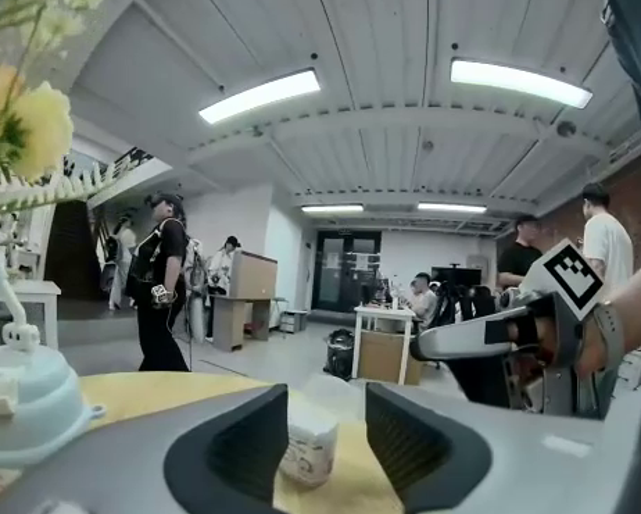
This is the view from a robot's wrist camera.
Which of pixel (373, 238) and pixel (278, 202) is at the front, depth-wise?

Pixel (278, 202)

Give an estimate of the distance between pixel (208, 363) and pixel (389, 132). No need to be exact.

3.4m

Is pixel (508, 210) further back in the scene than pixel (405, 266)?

No

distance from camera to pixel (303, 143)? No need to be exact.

2.8m

